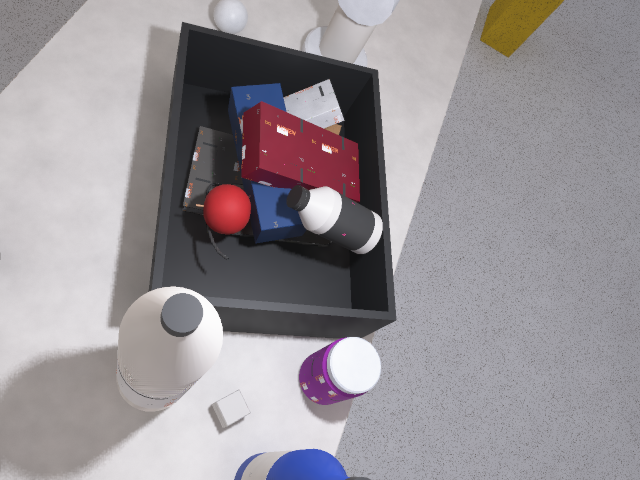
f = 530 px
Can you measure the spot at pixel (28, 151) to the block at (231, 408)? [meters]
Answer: ~0.437 m.
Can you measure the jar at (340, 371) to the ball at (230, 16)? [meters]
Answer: ~0.595 m.
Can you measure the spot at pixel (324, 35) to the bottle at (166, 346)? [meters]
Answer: ~0.659 m.
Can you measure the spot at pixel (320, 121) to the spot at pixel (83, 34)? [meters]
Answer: ~0.392 m.
